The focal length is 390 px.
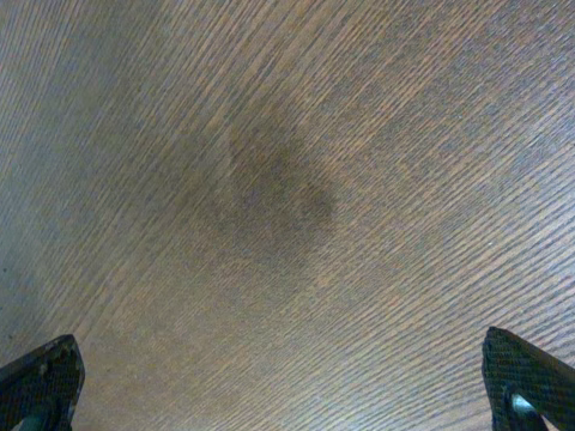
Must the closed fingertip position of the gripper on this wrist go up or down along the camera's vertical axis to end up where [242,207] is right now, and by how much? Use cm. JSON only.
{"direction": "up", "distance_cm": 3.8}

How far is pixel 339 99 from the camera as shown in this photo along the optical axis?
0.514ft

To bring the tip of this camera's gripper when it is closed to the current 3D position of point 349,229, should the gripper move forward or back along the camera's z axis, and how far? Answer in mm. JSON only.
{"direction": "forward", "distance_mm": 74}

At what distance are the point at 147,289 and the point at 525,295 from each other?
0.18 m

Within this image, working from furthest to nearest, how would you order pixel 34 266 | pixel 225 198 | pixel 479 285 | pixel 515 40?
pixel 34 266 > pixel 225 198 > pixel 479 285 > pixel 515 40

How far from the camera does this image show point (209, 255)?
0.19 meters

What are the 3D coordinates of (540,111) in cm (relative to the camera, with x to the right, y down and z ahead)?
(8.7, -3.6, 13.8)

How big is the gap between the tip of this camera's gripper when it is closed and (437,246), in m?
0.10

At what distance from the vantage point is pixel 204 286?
0.20 metres

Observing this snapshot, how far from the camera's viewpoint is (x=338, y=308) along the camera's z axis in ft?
0.59

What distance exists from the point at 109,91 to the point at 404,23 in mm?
139

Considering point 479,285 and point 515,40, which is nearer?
point 515,40

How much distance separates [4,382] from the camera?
0.07 m

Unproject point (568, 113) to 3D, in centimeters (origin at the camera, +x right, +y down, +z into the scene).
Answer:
(9.5, -3.5, 13.6)

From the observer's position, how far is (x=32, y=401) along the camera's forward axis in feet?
0.23

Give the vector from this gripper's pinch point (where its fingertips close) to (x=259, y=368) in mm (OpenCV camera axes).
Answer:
(-10, 45, 108)

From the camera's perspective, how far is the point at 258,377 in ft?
0.67

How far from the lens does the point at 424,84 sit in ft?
0.48

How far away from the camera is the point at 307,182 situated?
169 mm

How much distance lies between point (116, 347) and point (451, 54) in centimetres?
23.2

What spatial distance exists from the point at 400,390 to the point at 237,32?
0.17m

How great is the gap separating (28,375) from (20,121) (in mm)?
193

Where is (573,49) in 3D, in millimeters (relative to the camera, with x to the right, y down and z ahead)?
(93, -54, 131)

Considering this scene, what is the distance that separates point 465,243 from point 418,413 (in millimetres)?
85

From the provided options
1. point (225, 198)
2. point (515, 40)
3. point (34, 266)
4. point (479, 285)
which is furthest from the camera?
point (34, 266)

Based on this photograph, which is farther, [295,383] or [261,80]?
[295,383]
